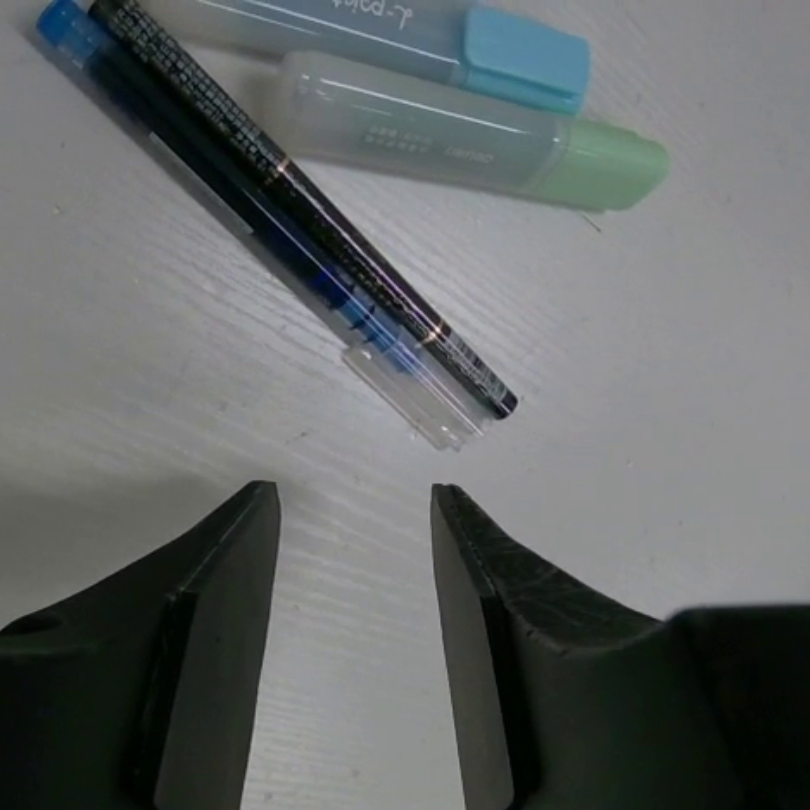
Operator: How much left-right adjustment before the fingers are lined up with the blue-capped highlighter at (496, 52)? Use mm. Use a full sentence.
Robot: The TCP must translate sideways to align with the blue-capped highlighter at (496, 52), by 36 millimetres to the right.
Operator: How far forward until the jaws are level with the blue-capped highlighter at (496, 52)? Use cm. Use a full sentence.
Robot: Moving straight along its axis, the tool tip reaches the level of the blue-capped highlighter at (496, 52) after 9.7 centimetres.
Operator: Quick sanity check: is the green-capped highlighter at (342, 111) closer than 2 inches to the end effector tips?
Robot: No.
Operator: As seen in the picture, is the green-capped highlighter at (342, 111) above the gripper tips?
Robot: Yes.
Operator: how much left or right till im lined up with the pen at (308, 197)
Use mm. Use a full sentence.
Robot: The horizontal offset in the image from the tool tip to the pen at (308, 197) is 11 millimetres to the left.
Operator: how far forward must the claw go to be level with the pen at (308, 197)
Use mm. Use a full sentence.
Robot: The axial distance from the jaws to the pen at (308, 197) is 60 millimetres.
